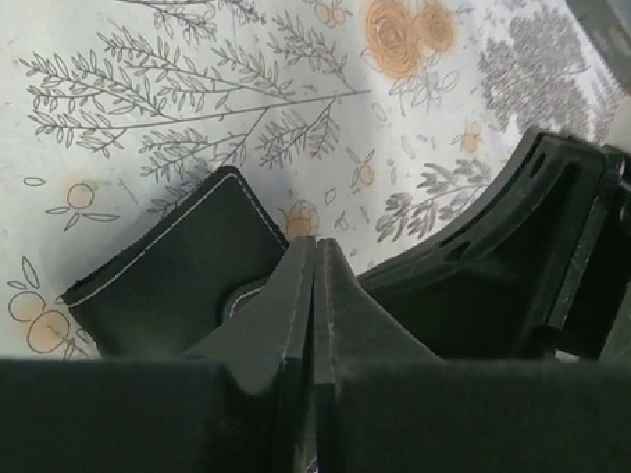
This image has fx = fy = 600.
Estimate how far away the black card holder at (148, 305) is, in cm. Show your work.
Actual size ≈ 7.0 cm
Edge pixels: (97, 344), (264, 210)
Size in pixels = sqrt((264 - 97)^2 + (344 - 210)^2) = 214 px
Distance = focal length * actual size / size in pixels = 600 * 7.0 / 214 = 19.6 cm
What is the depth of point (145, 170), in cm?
20.5
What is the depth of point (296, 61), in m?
0.260
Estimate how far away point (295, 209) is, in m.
0.247
